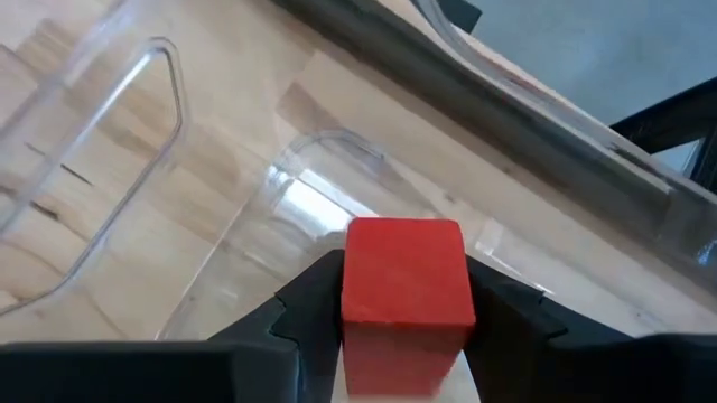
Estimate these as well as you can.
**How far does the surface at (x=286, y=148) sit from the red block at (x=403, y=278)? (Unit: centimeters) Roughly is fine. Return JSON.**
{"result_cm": 11}

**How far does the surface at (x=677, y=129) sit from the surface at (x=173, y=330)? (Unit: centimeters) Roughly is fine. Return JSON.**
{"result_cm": 27}

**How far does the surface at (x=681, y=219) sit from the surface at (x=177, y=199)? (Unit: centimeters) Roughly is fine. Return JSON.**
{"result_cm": 23}

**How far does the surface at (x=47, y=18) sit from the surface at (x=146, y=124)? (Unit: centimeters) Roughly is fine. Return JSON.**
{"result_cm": 8}

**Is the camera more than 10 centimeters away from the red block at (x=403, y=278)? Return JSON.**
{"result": false}

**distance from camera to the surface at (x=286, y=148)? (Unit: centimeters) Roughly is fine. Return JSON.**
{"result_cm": 18}

